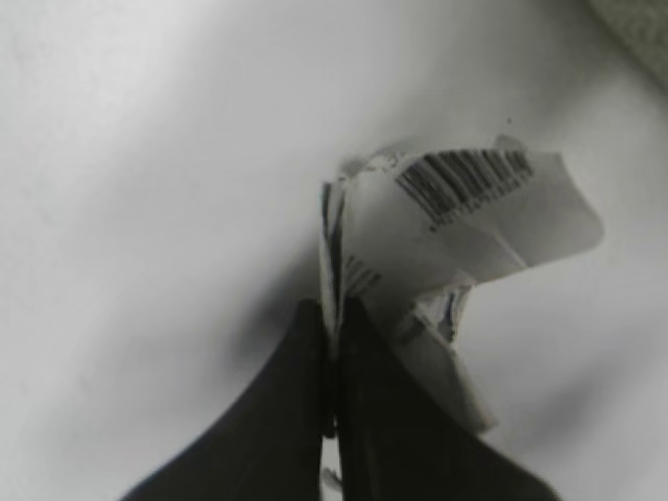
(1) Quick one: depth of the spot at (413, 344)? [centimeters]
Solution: about 12 centimeters
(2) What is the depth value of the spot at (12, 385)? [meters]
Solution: about 0.12 meters
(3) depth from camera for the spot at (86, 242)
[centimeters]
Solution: about 11 centimeters
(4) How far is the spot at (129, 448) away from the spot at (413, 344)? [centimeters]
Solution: about 7 centimeters
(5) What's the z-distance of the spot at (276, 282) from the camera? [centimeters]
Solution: about 11 centimeters
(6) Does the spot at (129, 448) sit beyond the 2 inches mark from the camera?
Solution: yes
